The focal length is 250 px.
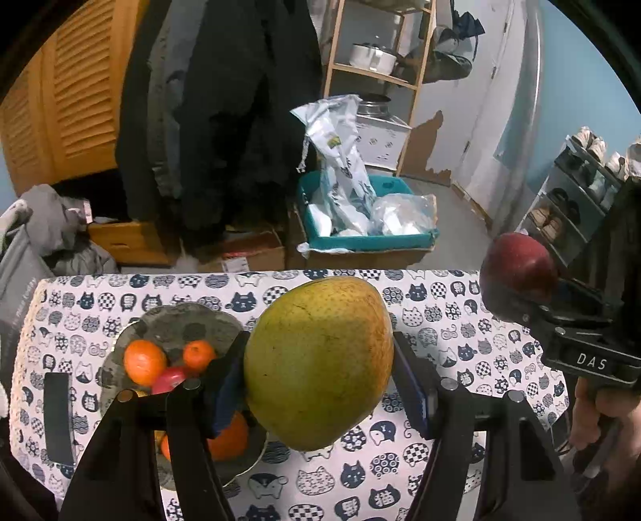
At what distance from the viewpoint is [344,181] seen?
1.761 ft

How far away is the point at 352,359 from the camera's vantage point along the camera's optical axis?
0.256ft

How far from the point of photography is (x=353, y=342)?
8.0 cm

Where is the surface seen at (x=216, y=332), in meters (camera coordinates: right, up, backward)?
(-0.147, -0.088, -0.324)

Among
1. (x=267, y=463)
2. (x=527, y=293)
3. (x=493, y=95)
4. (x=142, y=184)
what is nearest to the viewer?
(x=527, y=293)

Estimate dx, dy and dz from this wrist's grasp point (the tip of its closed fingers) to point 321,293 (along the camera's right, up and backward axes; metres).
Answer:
(0.001, 0.026, 0.039)

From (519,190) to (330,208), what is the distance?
4.468 ft

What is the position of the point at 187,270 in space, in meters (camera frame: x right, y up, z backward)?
(-0.482, 0.000, -0.814)

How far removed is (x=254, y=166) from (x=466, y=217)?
5.000ft

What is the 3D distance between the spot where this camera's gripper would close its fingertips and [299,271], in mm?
270

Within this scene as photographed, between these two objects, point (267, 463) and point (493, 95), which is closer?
point (267, 463)

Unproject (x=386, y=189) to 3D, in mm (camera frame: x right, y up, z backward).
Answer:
(223, 266, -757)

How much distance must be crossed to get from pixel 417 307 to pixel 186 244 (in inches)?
31.13

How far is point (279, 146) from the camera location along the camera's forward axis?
0.512m

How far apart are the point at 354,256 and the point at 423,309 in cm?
21.9

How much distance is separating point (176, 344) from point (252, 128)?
480mm

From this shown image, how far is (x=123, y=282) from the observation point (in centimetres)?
32.7

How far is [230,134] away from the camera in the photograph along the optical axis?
0.423 metres

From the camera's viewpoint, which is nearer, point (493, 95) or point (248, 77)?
point (248, 77)

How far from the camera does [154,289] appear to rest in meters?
0.335

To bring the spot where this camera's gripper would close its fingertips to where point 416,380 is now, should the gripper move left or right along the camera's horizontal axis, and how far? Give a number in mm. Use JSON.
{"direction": "right", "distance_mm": 34}

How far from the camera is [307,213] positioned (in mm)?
564

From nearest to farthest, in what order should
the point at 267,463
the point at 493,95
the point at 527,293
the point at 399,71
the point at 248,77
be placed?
the point at 527,293 < the point at 267,463 < the point at 248,77 < the point at 399,71 < the point at 493,95

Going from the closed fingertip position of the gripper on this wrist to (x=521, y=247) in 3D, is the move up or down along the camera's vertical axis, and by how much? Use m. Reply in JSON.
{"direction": "up", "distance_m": 0.051}

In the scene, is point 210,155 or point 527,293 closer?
point 527,293

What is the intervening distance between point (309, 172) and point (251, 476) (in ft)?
2.255

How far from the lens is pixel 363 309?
0.089m
